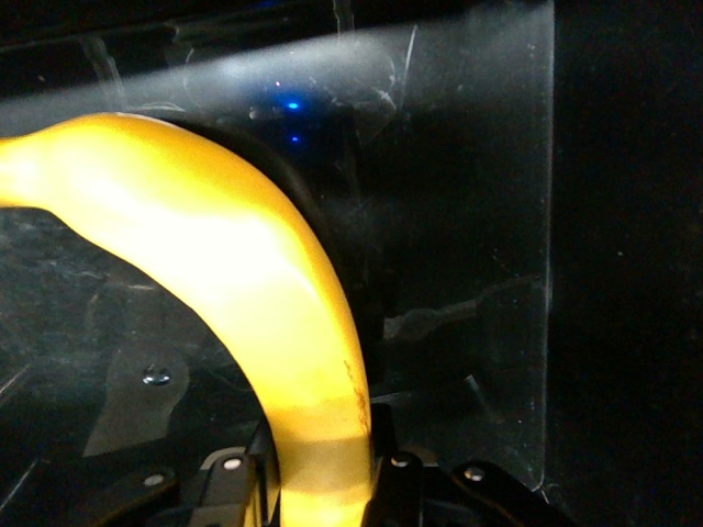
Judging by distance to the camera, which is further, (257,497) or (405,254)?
(405,254)

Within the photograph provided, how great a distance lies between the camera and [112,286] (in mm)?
141

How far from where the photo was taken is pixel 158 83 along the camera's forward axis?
11.7cm

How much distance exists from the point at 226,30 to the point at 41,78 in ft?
0.170

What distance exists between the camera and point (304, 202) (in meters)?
0.135

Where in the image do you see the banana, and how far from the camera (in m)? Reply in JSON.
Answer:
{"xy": [252, 286], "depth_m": 0.097}

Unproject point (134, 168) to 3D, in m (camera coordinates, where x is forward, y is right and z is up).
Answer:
(0.090, -0.047, 0.021)

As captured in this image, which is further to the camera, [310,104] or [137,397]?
[137,397]

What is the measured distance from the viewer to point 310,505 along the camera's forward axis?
132 mm

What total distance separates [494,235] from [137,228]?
11.1cm

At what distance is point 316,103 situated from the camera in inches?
4.85

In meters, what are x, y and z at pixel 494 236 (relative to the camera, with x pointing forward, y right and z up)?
(0.148, 0.049, 0.011)

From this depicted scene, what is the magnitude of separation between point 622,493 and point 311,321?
129 millimetres

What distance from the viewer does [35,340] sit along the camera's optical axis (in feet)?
0.480

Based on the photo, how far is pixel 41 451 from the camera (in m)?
0.166

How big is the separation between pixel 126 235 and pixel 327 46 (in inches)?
2.89

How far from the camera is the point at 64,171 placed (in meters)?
0.092
